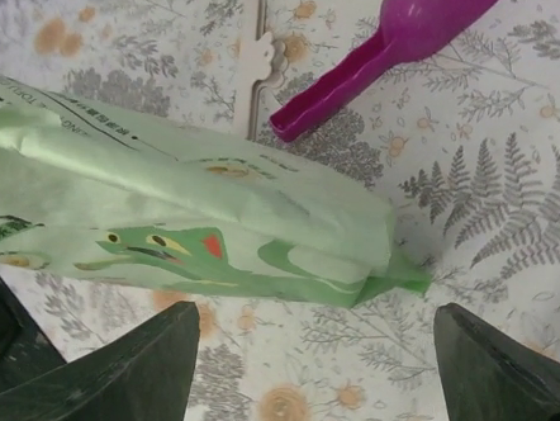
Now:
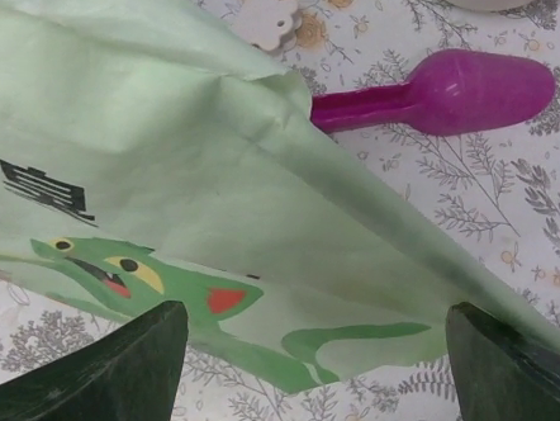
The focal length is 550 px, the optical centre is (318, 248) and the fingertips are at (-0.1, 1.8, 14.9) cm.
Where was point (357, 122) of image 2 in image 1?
[355, 85]
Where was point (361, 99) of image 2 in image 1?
[350, 67]
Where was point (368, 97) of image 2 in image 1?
[353, 62]
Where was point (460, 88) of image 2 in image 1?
[418, 5]
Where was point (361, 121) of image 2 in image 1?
[357, 82]
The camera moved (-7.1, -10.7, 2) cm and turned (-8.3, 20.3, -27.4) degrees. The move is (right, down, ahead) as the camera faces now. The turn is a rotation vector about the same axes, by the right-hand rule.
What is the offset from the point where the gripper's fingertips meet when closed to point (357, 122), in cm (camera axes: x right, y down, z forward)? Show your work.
Match in image 1: (355, 85)
Lens distortion: small
Corrected for the turn = (355, 85) rotated by (8.3, -20.3, 27.4) degrees = (258, -16)
Shift in y = -16 - 122 = -138 px
Pixels from centre = -16 - 248 = -264 px
Depth = (focal length * move down - pixels from centre * move ahead) / shift = (550 * (-10.7) - (-264) * 2) / (-138) = (-5885 - (-528)) / (-138) = -5357 / (-138) = 38.8 cm
Right of the camera = (x - centre x) * depth / focal length = (357 - 318) * 38.8 / 550 = 2.8 cm
Down from the camera = (y - centre y) * depth / focal length = (122 - 248) * 38.8 / 550 = -8.9 cm
Offset = (right, down, depth) - fingertips = (2.8, -8.9, 38.8) - (-0.1, 1.8, 14.9) = (2.9, -10.7, 23.9) cm
Between the fingers? no
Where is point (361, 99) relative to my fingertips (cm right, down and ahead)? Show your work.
Match in image 1: (350, 67)
Lens distortion: small
Corrected for the turn = (350, 67) rotated by (8.3, -20.3, 27.4) degrees = (262, -37)
Shift in y = -37 - 99 = -136 px
Pixels from centre = -37 - 248 = -285 px
Depth = (focal length * move down - pixels from centre * move ahead) / shift = (550 * (-10.7) - (-285) * 2) / (-136) = (-5885 - (-570)) / (-136) = -5315 / (-136) = 39.1 cm
Right of the camera = (x - centre x) * depth / focal length = (361 - 318) * 39.1 / 550 = 3.1 cm
Down from the camera = (y - centre y) * depth / focal length = (99 - 248) * 39.1 / 550 = -10.6 cm
Offset = (right, down, depth) - fingertips = (3.1, -10.6, 39.1) - (-0.1, 1.8, 14.9) = (3.2, -12.4, 24.2) cm
Between the fingers? no
